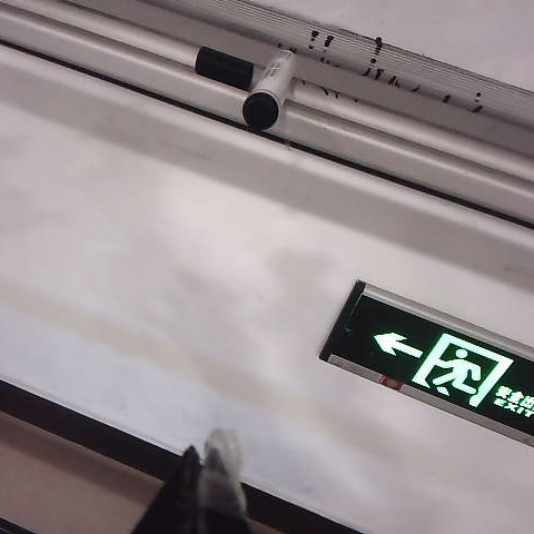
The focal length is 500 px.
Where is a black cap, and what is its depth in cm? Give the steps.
Pixel: (254, 111)
Edge pixels: (243, 111), (278, 111)
Apparent size = 278 - 243 = 35 px
Physical size ≈ 1.7 cm
Distance from the camera = focal length × physical size / apparent size = 500 × 1.7 / 35 = 24.3 cm
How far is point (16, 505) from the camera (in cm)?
104.5
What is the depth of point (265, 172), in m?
0.49
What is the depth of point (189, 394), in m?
0.76
